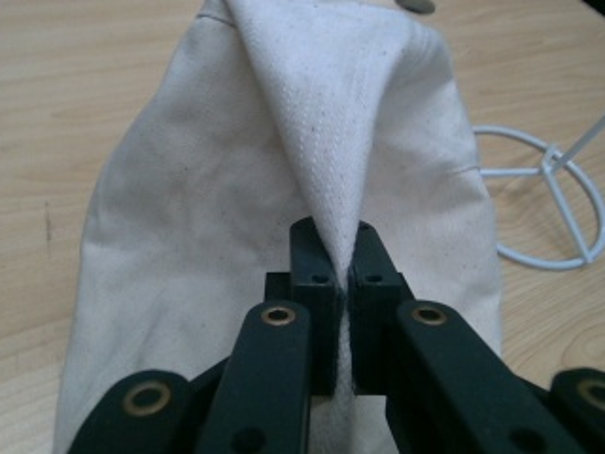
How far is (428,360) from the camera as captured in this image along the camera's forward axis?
0.202 ft

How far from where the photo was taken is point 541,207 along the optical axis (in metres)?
0.320

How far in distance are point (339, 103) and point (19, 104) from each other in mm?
292

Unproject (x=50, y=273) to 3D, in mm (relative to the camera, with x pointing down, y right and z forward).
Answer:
(26, -142, 224)

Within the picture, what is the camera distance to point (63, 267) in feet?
0.745

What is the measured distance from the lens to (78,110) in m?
0.294

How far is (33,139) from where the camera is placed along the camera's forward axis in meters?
0.272

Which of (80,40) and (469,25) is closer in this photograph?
(80,40)

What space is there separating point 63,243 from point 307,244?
0.200 metres

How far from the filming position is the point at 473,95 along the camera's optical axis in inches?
15.30

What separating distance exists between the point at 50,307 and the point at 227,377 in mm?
202

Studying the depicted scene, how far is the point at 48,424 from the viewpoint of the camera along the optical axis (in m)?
0.185

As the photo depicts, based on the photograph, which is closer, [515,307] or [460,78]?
[515,307]

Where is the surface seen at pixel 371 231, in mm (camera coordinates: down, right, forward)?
(1, 17, 103)

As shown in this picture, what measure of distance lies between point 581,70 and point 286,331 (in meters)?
0.515

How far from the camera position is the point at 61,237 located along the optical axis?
0.237 m

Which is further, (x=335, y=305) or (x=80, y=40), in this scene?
(x=80, y=40)

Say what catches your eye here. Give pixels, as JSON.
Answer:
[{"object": "cap", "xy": [282, 190]}]
